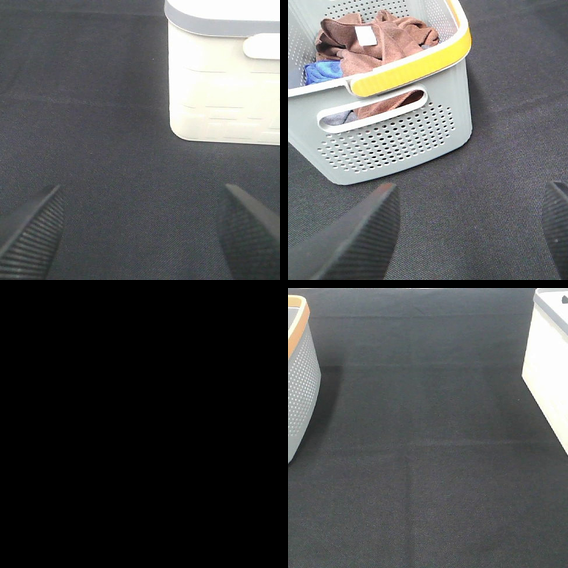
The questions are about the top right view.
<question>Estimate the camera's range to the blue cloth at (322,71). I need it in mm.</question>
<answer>Approximately 481 mm.</answer>
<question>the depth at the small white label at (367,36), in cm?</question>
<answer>It's about 46.8 cm away.</answer>
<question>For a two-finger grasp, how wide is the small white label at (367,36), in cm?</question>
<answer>I'd put it at 2.7 cm.</answer>
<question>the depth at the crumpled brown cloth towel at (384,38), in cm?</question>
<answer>Close to 46.4 cm.</answer>
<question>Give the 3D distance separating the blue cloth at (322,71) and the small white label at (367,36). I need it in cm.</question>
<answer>Somewhere around 9.6 cm.</answer>
